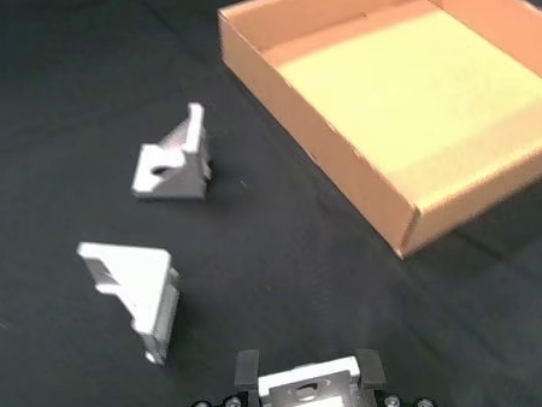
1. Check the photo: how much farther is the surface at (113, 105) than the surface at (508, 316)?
The extra depth of the surface at (113, 105) over the surface at (508, 316) is 8.8 centimeters.
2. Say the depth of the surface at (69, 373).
By my estimate, the surface at (69, 373) is 21.3 centimeters from the camera.
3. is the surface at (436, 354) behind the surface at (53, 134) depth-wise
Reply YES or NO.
NO
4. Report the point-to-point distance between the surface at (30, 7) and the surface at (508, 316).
In the real scene, the surface at (30, 7) and the surface at (508, 316) are separated by 41.8 centimeters, point to point.
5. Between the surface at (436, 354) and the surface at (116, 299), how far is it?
The distance separating the surface at (116, 299) and the surface at (436, 354) is roughly 15.7 centimeters.
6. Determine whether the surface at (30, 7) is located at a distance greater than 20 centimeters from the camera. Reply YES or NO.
YES
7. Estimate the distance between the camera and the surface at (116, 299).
Seen from the camera, the surface at (116, 299) lies at a depth of 23.5 centimeters.
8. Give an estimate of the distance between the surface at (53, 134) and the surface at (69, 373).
The straight-line distance between the surface at (53, 134) and the surface at (69, 373) is 15.9 centimeters.
